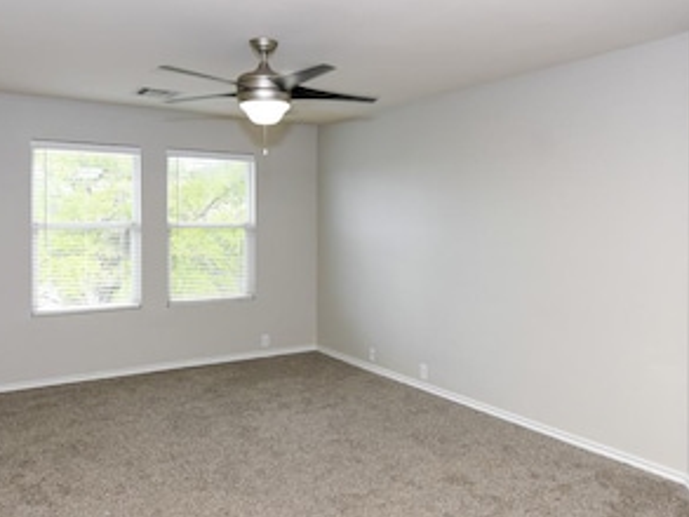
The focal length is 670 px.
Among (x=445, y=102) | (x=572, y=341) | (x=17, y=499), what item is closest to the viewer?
(x=17, y=499)

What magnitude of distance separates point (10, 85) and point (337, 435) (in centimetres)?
363

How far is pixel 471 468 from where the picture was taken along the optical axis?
13.3 feet

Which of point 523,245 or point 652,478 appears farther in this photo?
point 523,245

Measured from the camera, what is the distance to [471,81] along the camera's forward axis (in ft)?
16.2

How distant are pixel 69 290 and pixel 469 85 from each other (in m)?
3.84

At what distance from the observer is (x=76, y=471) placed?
3968 millimetres

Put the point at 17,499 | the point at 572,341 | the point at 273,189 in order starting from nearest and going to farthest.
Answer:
the point at 17,499
the point at 572,341
the point at 273,189

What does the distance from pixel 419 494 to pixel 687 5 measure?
2863mm

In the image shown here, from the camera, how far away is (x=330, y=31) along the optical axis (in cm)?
365

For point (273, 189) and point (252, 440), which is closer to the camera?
point (252, 440)

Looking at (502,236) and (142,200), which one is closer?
(502,236)

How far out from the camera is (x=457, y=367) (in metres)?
5.43

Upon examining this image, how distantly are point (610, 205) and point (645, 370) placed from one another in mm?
1014

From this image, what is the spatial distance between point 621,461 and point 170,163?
451 cm

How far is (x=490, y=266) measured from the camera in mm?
5075

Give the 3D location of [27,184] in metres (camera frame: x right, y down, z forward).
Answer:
(-2.68, -0.63, 5.62)

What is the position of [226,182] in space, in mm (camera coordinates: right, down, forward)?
(-1179, -776, 6690)

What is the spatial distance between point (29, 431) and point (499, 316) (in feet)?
11.2

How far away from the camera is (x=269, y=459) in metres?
4.19

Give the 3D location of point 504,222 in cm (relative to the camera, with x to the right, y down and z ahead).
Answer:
(118, -28, 494)

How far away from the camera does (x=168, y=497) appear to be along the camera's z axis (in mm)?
3637

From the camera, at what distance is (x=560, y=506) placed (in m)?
3.52
